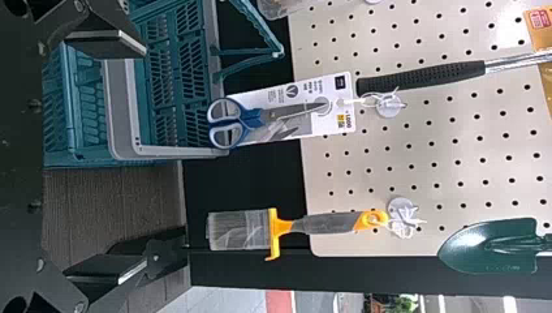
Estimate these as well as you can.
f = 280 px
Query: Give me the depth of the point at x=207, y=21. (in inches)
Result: 18.5 inches
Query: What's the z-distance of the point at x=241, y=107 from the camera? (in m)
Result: 0.395 meters
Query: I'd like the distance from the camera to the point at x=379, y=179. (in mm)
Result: 434 millimeters
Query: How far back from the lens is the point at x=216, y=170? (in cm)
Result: 55.3 centimeters
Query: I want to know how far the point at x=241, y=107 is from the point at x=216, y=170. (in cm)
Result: 19.7 centimeters
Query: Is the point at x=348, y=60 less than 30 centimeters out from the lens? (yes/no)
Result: no
